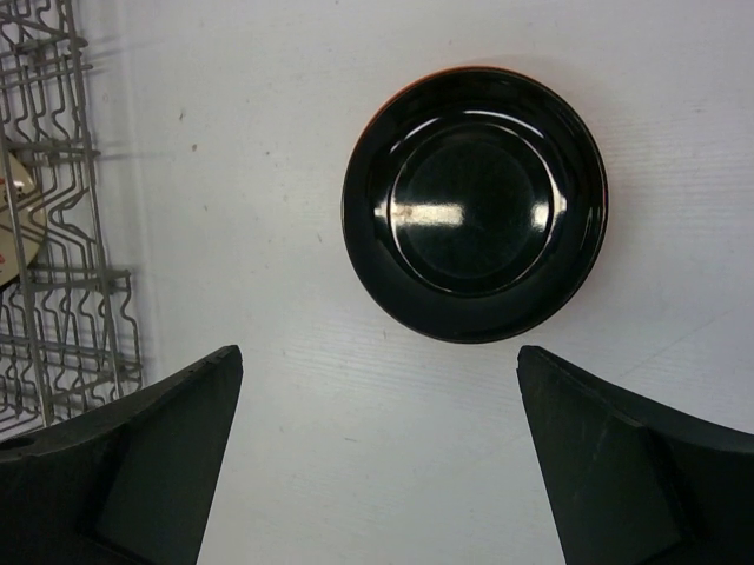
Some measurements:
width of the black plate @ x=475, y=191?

Roughly 14.5 centimetres

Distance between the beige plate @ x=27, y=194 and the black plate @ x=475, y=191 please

Roughly 43.2 centimetres

